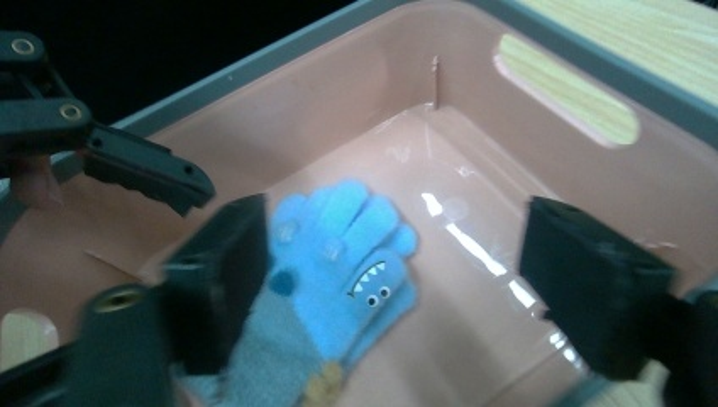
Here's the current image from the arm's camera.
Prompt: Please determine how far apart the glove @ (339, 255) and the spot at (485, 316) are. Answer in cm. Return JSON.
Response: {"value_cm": 7.9}

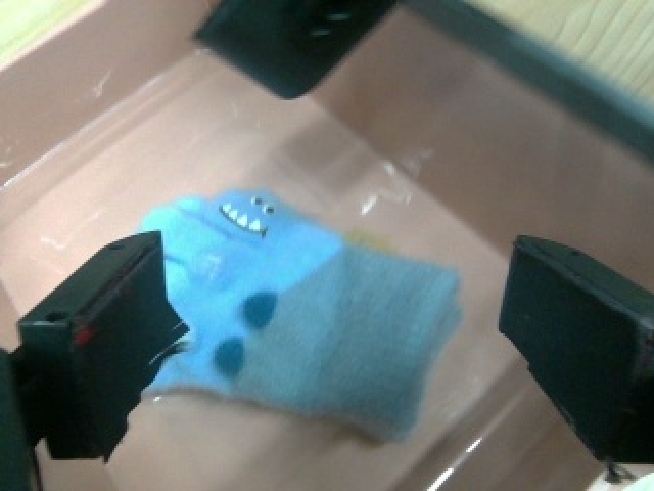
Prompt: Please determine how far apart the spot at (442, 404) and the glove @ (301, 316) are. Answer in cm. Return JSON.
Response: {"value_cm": 6.3}

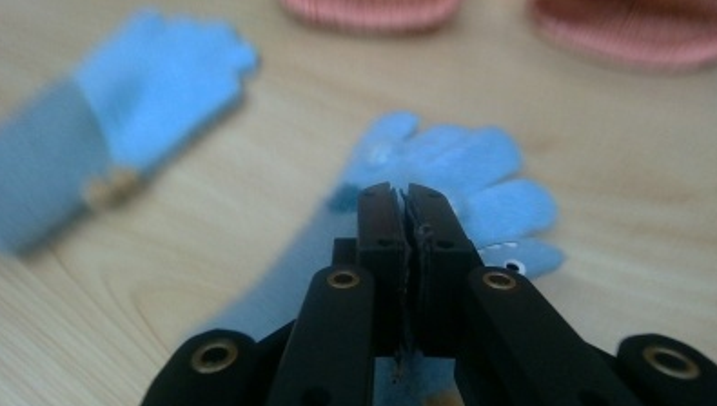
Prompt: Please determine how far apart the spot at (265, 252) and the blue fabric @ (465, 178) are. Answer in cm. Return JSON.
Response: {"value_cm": 7.1}

